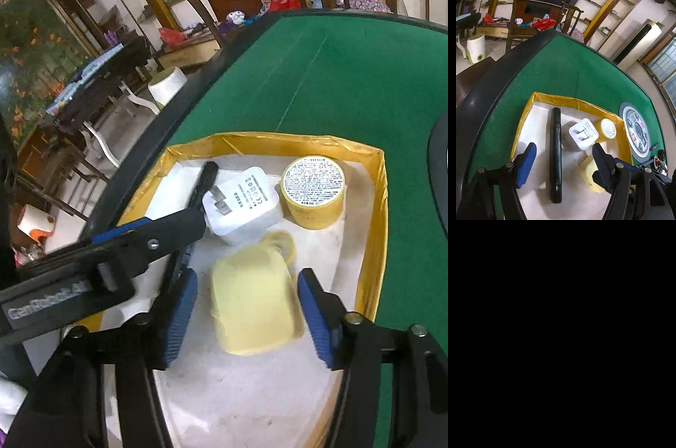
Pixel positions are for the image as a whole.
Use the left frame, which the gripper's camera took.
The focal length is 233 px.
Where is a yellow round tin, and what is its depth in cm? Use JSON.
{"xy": [313, 195], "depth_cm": 13.4}
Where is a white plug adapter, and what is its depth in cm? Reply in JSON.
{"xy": [241, 207], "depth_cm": 15.4}
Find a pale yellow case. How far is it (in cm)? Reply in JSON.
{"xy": [253, 301], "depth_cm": 11.8}
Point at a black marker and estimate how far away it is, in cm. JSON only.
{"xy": [204, 180], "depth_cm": 19.1}
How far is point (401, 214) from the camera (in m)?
0.142
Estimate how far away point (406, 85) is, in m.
0.194
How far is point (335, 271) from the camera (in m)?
0.135
